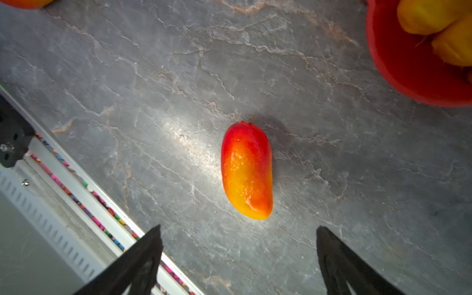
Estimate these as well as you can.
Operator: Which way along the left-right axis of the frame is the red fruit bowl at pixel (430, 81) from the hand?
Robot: Right.
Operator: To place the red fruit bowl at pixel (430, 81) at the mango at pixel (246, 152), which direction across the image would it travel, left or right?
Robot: Left.
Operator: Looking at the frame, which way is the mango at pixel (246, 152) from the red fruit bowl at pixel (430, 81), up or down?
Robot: Down.
